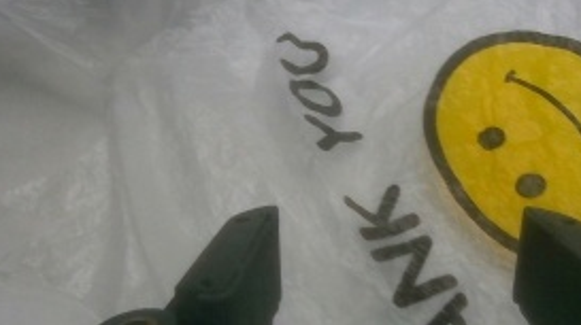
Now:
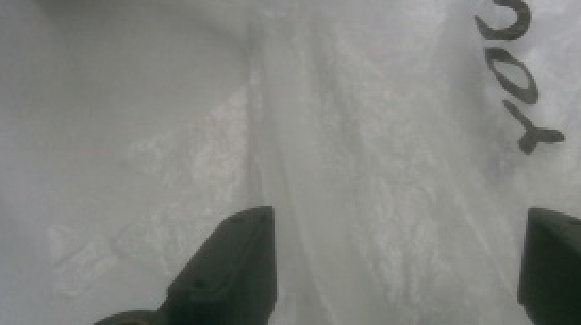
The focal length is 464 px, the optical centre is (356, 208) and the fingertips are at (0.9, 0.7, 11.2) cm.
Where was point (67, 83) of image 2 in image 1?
out of view
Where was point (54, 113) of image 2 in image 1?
out of view
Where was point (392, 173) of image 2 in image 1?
[221, 179]
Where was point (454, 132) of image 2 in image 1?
[269, 143]
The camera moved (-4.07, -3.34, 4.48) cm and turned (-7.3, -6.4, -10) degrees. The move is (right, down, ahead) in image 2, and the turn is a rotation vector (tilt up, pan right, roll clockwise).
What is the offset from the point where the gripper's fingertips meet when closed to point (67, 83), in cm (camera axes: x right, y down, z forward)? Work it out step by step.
Same point in image 1: out of view, so can't triangulate
Estimated depth ≈ 16.5 cm
Right of the camera = (x - centre x) * depth / focal length = (67 - 356) * 16.5 / 464 = -10.3 cm
Down from the camera = (y - centre y) * depth / focal length = (83 - 208) * 16.5 / 464 = -4.4 cm
From the fingertips = (right, down, depth) - fingertips = (-10.3, -4.4, 16.5) - (0.9, 0.7, 11.2) = (-11.2, -5.1, 5.3) cm
Between the fingers? no
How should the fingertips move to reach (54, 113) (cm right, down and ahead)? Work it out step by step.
Same point in image 1: out of view, so can't triangulate
Estimated depth ≈ 16.1 cm
Right of the camera = (x - centre x) * depth / focal length = (54 - 356) * 16.1 / 464 = -10.5 cm
Down from the camera = (y - centre y) * depth / focal length = (113 - 208) * 16.1 / 464 = -3.3 cm
From the fingertips = (right, down, depth) - fingertips = (-10.5, -3.3, 16.1) - (0.9, 0.7, 11.2) = (-11.4, -4.0, 4.9) cm
Between the fingers? no
